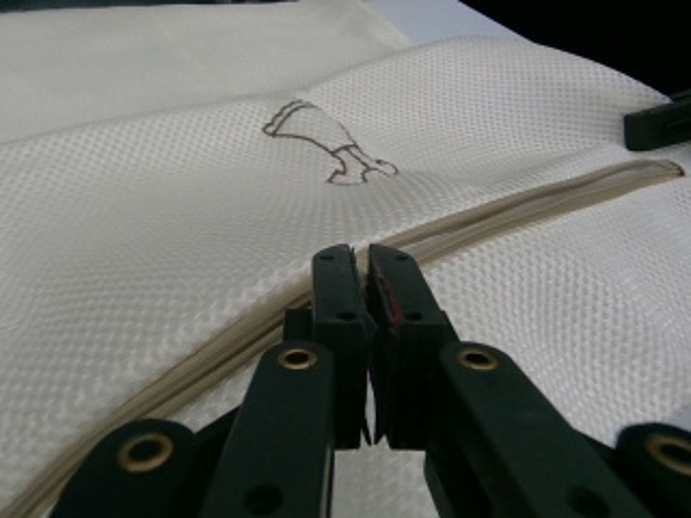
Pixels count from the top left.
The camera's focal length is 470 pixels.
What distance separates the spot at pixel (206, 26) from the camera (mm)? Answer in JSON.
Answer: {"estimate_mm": 390}
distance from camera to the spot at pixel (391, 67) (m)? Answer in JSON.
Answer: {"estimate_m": 0.314}
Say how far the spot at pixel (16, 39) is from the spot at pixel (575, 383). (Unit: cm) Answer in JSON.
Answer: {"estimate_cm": 40.0}
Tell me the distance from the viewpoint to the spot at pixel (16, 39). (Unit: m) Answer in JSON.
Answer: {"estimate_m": 0.314}
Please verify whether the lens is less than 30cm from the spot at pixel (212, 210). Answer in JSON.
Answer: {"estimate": true}
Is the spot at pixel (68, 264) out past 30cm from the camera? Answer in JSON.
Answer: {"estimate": false}
